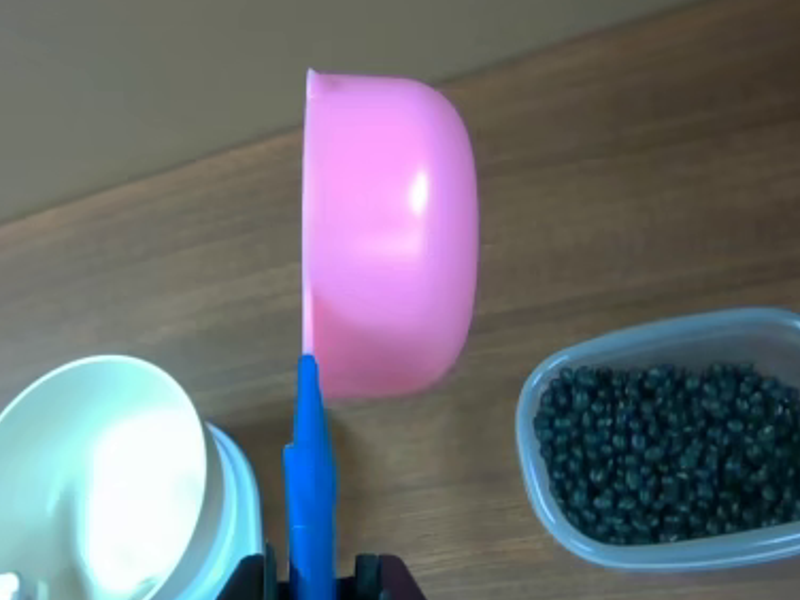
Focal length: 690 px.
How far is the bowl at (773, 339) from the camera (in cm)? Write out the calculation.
Real span ~ 12.3 cm
Edges: (684, 317), (728, 566)
Span in pixels = sqrt((728 - 684)**2 + (566 - 317)**2) = 253 px
Depth = focal length * real span / span in pixels = 690 * 12.3 / 253 = 33.5 cm
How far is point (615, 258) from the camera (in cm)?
46.2
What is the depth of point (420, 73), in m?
0.572
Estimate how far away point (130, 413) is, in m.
0.457
